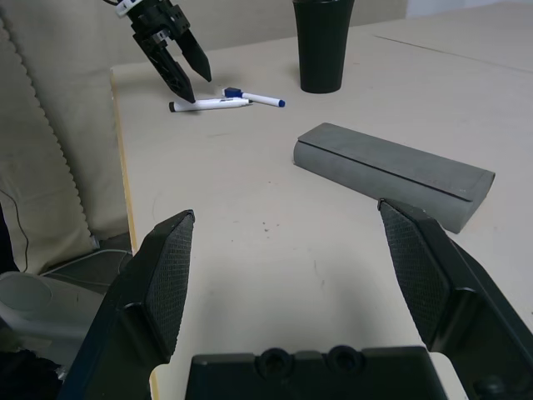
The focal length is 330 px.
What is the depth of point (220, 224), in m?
0.250
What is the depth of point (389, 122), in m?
0.369
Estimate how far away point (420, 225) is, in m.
0.100
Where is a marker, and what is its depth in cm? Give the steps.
Location: (231, 102)
Endpoints: (169, 107), (249, 101)
Apparent size = sqrt((249 - 169)^2 + (107 - 101)^2) = 80 px
Actual size ≈ 10.5 cm
Depth = focal length * actual size / apparent size = 330 * 10.5 / 80 = 43.3 cm
